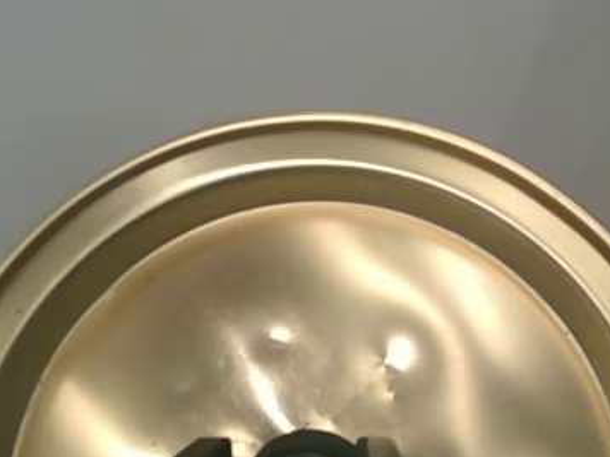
[request] Find the real distance, not the image one, between pixel (x=369, y=266) and the gold lid at (x=321, y=404). Reply in plain English.
[reply] Best guess: 3 centimetres.
[request] Camera distance of the gold lid at (x=321, y=404)? Reply in plain English.
[reply] Roughly 14 centimetres.
[request] Between pixel (x=96, y=14) and pixel (x=369, y=266), which is at greater depth? Reply in plain English.
[reply] Pixel (x=96, y=14) is the farther one.
[request] Estimate how far from the lens pixel (x=401, y=440) is. Reply in plain English.
[reply] Estimated at 14 centimetres.
